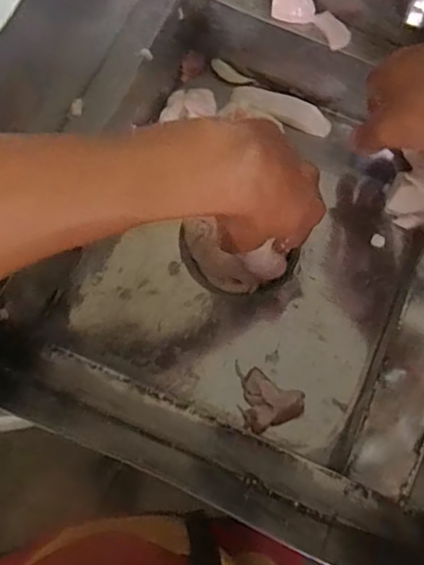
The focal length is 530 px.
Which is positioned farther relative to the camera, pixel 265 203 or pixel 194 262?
pixel 194 262

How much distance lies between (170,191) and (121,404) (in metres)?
0.151

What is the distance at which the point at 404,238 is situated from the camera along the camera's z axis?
465mm

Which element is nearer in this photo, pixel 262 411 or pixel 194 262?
pixel 262 411

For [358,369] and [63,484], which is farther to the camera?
[63,484]

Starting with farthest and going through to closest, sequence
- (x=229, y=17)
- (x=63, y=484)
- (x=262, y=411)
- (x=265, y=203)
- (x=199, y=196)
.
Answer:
(x=63, y=484) > (x=229, y=17) > (x=262, y=411) > (x=265, y=203) > (x=199, y=196)

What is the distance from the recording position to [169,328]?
446mm

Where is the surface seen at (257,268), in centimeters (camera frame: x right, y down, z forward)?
(3.7, -1.1, 42.7)

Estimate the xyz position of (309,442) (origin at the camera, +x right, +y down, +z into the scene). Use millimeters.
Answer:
(76, 124, 412)

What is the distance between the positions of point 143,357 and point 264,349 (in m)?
0.098

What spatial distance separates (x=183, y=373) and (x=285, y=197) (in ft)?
0.592

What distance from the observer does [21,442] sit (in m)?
1.339

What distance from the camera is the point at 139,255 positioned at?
464mm

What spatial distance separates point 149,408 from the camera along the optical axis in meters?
0.346

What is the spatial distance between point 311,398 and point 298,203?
0.170 meters

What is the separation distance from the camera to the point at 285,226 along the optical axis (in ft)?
1.101

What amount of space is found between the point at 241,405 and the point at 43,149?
0.808ft

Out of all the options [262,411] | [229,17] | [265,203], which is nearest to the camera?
[265,203]

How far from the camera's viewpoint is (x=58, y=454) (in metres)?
1.357

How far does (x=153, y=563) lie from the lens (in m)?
0.550

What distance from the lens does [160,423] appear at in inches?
13.58

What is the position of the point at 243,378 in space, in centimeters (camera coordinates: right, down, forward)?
(2.6, 7.6, 42.7)

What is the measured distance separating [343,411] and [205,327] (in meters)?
0.130
